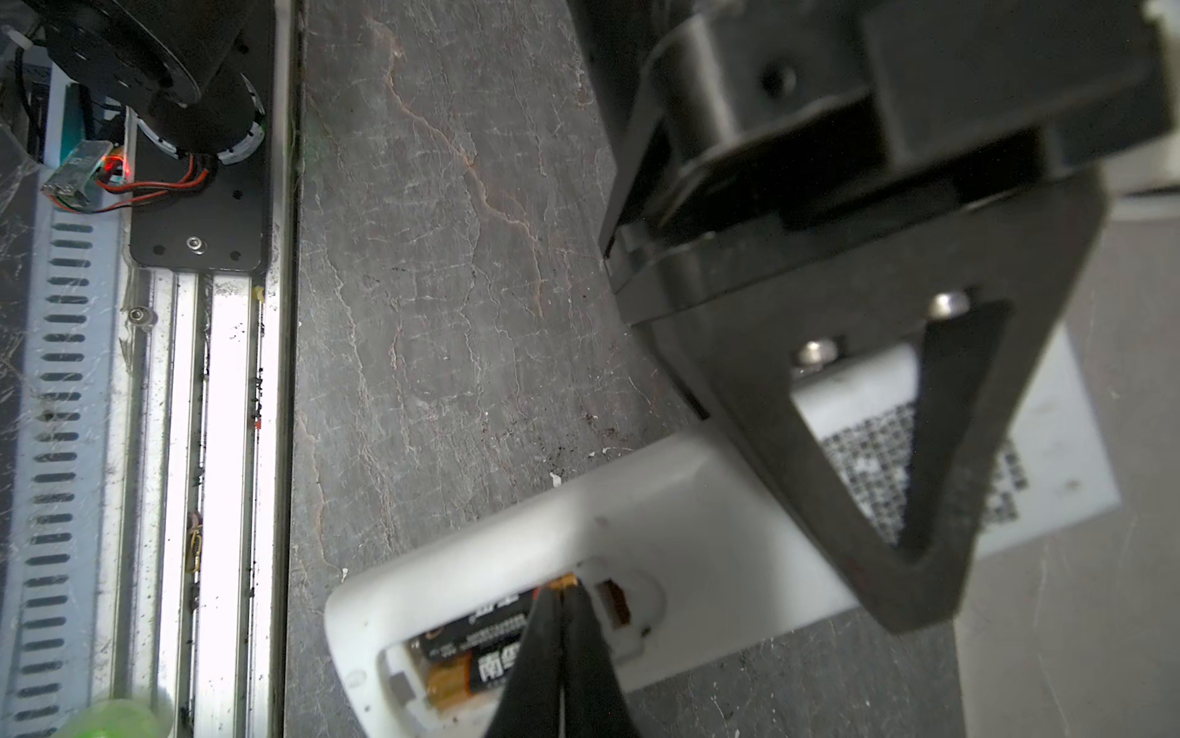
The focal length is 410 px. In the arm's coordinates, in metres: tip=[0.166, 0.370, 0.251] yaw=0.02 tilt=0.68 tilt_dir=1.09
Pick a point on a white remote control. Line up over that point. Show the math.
White remote control: pixel (670, 511)
Going straight down, the gripper lands at: (559, 606)
Gap right in the picture ≈ 0.021 m
Gap up in the picture ≈ 0.020 m
Picture right, in the arm's axes = (cos(yaw), sin(yaw)) = (cos(0.02), sin(0.02)) = (1.000, 0.020)
Picture up, in the arm's axes = (-sin(yaw), cos(yaw)) = (-0.020, 1.000)
Move = gap right × picture right + gap up × picture up = 0.021 × (1.000, 0.020) + 0.020 × (-0.020, 1.000) = (0.021, 0.020) m
Target = tip + move = (0.166, 0.370) + (0.021, 0.020) = (0.187, 0.390) m
Distance to move = √(0.021² + 0.020²) = 0.029 m
Lined up before moving (within 0.02 m)? 0.029 ≥ 0.02, so no
